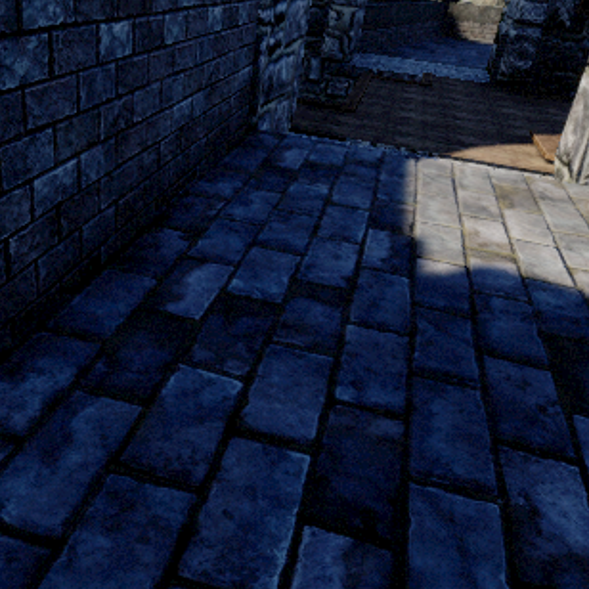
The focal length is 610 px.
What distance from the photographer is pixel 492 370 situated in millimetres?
2373

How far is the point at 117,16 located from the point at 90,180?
2.10 ft

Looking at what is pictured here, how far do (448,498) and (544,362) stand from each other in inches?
38.2

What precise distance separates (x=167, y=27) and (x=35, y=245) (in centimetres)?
135

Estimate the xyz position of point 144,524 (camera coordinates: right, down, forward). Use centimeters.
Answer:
(-37, 57, 149)

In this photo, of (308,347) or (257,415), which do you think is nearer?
(257,415)

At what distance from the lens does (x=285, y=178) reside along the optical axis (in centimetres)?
405

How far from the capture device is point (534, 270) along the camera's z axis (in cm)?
324

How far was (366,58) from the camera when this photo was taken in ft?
43.4

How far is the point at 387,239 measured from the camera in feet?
11.0

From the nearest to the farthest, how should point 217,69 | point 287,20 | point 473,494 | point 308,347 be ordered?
point 473,494 → point 308,347 → point 217,69 → point 287,20

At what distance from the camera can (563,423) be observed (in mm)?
2145

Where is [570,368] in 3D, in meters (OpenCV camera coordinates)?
(1.07, 0.29, 2.49)

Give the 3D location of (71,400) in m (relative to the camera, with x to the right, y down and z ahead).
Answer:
(-0.69, 0.33, 1.84)

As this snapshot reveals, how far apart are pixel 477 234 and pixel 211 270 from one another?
168cm

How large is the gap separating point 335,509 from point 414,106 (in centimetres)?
833

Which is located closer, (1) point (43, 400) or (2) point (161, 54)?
(1) point (43, 400)

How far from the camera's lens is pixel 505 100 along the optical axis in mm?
10533

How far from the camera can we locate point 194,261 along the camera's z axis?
2.82m

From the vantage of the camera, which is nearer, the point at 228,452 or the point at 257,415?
the point at 228,452

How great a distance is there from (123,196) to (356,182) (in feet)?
6.06

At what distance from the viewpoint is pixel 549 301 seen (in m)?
2.94

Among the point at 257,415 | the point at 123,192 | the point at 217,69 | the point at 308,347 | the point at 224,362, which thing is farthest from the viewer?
the point at 217,69
